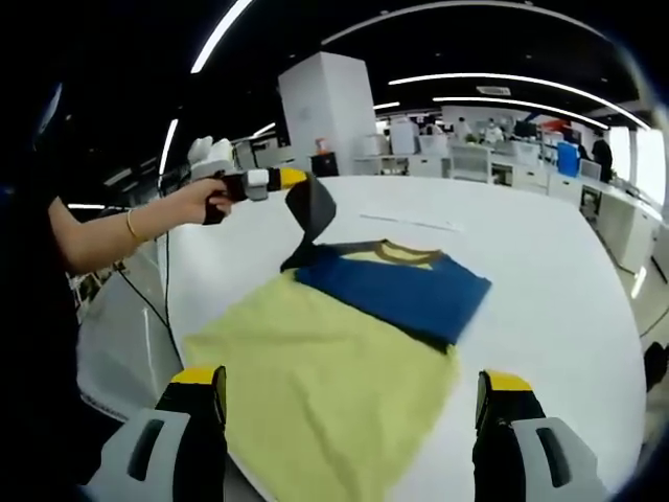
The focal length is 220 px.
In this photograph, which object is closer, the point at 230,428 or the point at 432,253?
the point at 230,428

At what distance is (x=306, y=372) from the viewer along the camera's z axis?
0.231 m

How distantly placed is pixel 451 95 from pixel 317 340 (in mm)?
7083

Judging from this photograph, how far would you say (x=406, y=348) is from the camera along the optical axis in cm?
23.9

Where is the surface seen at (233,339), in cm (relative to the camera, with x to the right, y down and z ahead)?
(-17.1, 10.6, 29.0)

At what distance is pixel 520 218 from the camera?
48.4 centimetres

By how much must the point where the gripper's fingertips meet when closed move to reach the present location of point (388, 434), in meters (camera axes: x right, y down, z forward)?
(0.025, 0.093, 0.028)

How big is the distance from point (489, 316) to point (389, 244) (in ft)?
0.843

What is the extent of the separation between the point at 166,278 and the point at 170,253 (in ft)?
1.069

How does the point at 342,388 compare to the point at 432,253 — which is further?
the point at 432,253

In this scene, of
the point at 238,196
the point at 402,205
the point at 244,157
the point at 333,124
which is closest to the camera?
the point at 238,196

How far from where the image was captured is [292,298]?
0.354 m

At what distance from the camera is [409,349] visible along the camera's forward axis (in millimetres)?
236

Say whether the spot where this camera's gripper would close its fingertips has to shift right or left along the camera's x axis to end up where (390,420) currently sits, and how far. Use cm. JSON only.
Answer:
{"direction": "right", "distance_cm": 2.8}

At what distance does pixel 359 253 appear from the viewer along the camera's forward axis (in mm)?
438

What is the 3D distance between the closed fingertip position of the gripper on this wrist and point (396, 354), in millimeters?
123

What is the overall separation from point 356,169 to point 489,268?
2965 mm

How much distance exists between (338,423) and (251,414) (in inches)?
3.83

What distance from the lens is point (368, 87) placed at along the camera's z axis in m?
2.673

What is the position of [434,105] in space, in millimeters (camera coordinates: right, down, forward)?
(2492, -4707, 4722)

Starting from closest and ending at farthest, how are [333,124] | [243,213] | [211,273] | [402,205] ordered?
[211,273] < [402,205] < [243,213] < [333,124]

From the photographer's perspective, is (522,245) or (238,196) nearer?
(238,196)

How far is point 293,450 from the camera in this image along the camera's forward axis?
151 millimetres

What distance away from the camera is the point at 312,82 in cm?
224.0

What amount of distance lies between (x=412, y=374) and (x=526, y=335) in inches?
6.30

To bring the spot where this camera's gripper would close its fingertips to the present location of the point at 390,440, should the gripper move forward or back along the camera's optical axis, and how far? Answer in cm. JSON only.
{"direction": "forward", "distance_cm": 2.2}

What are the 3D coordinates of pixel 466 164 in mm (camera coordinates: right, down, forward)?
(1207, -1056, 1833)
